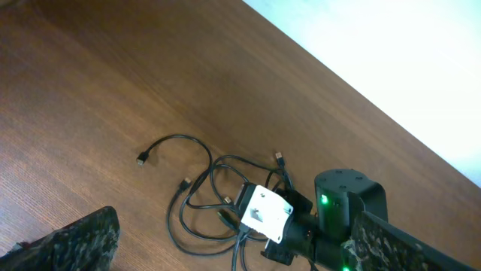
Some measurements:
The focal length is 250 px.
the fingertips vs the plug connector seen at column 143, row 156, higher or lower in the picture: lower
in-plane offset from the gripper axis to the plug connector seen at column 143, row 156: 19 centimetres to the left / 17 centimetres down
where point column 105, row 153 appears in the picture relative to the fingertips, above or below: above
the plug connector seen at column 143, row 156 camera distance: 47 centimetres
